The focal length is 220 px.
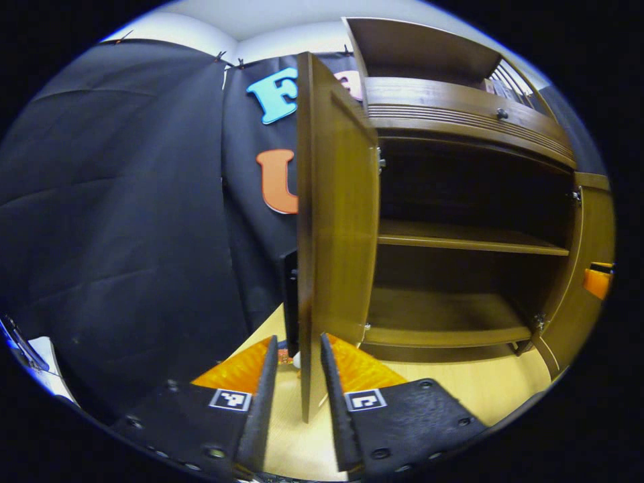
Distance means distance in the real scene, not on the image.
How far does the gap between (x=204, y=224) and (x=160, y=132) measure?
407 mm

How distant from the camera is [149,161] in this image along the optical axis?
446 mm

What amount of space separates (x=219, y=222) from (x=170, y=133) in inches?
16.42

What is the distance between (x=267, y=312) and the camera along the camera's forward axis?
97.4 cm

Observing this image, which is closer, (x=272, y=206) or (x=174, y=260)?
(x=174, y=260)

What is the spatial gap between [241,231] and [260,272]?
0.23 meters

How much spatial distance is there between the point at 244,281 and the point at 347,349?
86.2cm

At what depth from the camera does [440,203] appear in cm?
57.1

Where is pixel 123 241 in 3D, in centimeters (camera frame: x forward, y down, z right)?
(40.9, 0.1, -55.2)

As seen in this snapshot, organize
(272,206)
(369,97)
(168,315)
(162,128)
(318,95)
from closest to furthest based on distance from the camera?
(318,95)
(369,97)
(162,128)
(168,315)
(272,206)

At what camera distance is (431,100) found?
261 millimetres

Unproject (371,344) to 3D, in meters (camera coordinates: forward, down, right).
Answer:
(0.454, 0.281, 0.125)

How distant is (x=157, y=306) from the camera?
1.673ft

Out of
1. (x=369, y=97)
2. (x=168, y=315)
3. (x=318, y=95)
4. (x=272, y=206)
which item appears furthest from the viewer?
(x=272, y=206)

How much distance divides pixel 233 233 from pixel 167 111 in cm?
60.7

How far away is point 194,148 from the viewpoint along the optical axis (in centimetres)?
58.3

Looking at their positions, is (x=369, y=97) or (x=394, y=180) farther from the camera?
(x=394, y=180)

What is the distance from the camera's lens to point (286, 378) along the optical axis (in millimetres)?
435

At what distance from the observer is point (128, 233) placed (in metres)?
0.42

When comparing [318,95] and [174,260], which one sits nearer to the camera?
[318,95]

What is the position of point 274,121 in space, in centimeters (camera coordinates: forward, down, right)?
(71.3, -54.5, -18.1)

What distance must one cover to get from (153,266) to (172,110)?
0.60 metres

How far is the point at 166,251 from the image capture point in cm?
54.1
